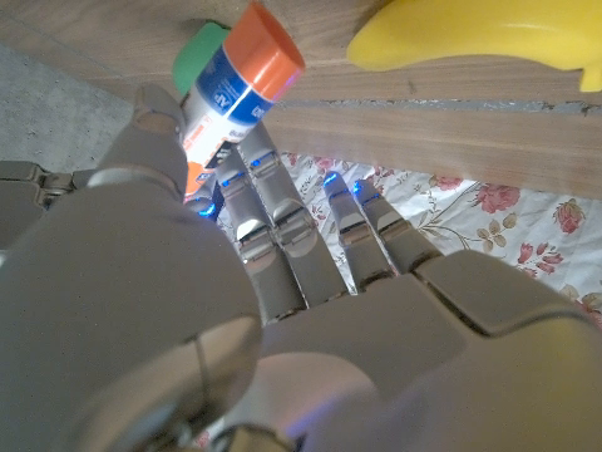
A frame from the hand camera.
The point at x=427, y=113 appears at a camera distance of 11.9 in.
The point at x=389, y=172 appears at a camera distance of 22.6 in.
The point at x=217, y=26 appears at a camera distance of 10.7 in.
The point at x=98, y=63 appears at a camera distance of 20.6 in.
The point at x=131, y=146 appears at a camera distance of 3.5 in.
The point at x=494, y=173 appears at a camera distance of 16.0 in.
